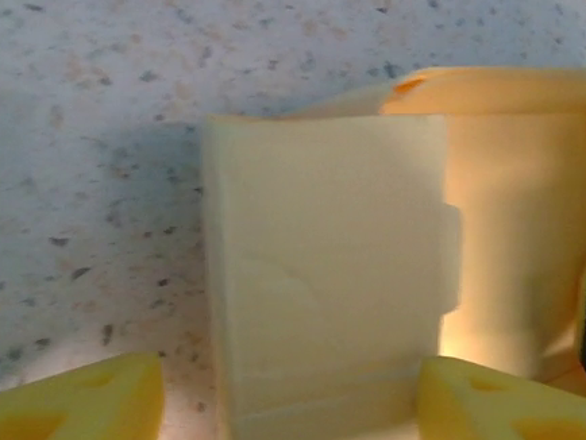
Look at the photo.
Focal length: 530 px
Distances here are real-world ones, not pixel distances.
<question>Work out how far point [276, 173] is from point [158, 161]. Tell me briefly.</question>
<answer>Looks like 3.8 centimeters.</answer>
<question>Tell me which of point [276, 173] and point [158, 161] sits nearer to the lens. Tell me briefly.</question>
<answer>Should be point [276, 173].</answer>
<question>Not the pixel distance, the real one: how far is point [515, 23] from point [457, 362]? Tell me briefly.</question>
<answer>Close to 12.9 centimeters.</answer>
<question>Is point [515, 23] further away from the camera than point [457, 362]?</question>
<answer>Yes.</answer>
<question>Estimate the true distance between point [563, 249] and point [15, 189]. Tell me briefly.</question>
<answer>Close to 15.7 centimeters.</answer>
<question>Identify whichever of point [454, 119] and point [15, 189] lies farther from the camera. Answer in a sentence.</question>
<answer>Point [454, 119] is further away.</answer>
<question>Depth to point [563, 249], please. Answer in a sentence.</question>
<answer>It's 17.0 centimeters away.</answer>
